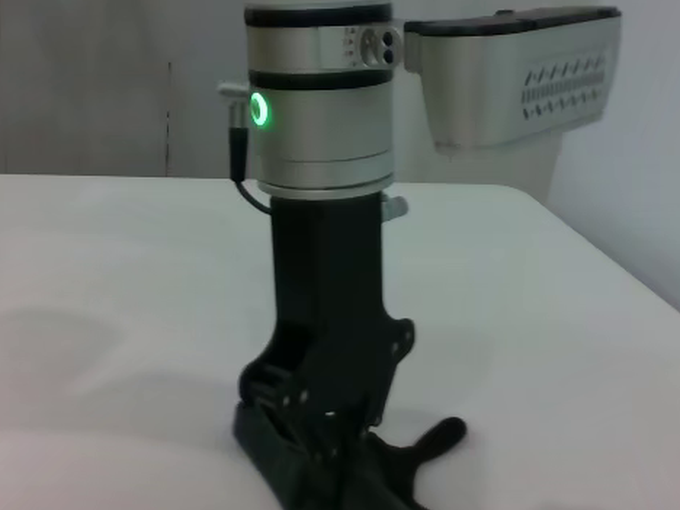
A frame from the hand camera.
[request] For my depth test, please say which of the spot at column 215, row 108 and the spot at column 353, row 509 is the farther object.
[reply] The spot at column 215, row 108.
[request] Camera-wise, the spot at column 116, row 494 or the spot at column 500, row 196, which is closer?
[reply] The spot at column 116, row 494.
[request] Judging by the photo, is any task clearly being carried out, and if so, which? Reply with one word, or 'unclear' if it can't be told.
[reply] Unclear
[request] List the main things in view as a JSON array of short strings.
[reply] ["silver cylindrical robot wrist", "silver camera-like housing", "green ring light", "black gripper", "black cable", "white table", "grey wall"]
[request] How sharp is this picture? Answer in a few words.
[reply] Slightly blurry and soft
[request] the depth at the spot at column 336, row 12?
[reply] 304 mm.
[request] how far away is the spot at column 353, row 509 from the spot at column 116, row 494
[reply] 113 mm.
